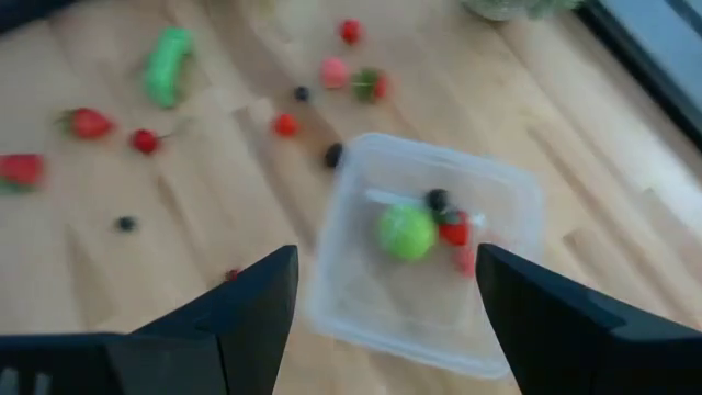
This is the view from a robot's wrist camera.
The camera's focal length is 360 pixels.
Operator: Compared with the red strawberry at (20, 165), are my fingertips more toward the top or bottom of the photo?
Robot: Bottom
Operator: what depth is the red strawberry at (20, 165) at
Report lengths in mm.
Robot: Roughly 350 millimetres
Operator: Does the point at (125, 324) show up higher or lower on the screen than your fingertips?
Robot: Lower
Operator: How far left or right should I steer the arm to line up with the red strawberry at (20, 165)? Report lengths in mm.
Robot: Left 344 millimetres
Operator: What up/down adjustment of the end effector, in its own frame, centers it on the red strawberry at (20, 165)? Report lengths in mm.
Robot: Down 36 millimetres
